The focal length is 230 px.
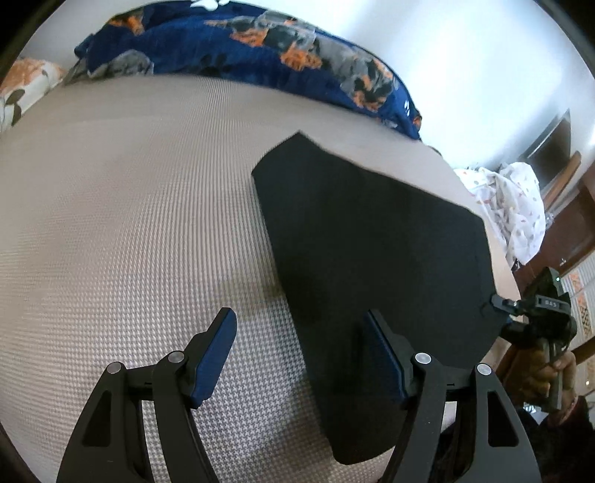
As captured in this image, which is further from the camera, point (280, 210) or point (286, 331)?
point (280, 210)

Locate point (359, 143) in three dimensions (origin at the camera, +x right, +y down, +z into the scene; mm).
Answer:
(98, -177, 336)

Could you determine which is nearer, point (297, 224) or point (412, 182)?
point (297, 224)

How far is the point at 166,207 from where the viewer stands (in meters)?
0.141

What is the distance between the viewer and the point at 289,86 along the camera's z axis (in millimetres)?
344

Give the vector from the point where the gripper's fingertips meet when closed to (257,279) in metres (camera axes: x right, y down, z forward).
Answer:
(-0.026, -0.017, 0.012)

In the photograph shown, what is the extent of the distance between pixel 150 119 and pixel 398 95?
0.523m

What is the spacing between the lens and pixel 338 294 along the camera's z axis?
0.447 ft

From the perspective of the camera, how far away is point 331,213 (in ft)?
0.542

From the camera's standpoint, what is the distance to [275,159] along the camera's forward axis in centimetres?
18.1

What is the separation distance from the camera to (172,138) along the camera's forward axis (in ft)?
0.586

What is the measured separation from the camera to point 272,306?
0.136m

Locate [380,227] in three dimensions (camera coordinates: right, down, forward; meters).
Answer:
(0.067, -0.020, 0.179)

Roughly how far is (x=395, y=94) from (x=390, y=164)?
24.0cm

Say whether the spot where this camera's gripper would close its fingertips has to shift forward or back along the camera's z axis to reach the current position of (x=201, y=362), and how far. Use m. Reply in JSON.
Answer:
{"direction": "back", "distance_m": 0.063}

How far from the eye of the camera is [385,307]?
147mm

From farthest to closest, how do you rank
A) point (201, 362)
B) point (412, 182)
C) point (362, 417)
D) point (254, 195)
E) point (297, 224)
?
point (412, 182) → point (254, 195) → point (297, 224) → point (362, 417) → point (201, 362)

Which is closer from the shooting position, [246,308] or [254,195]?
[246,308]

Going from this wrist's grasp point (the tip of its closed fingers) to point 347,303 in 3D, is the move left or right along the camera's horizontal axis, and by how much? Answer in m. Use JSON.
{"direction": "right", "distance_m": 0.030}

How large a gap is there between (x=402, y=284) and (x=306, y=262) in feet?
0.265

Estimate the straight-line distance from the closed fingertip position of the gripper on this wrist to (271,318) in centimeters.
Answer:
1.7

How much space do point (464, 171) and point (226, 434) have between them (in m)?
1.214

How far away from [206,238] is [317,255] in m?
0.074

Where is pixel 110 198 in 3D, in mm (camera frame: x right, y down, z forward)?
(-138, -39, 123)

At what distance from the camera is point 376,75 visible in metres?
0.360

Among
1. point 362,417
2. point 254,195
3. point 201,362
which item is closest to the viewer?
point 201,362

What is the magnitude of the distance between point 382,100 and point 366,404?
1.824 ft
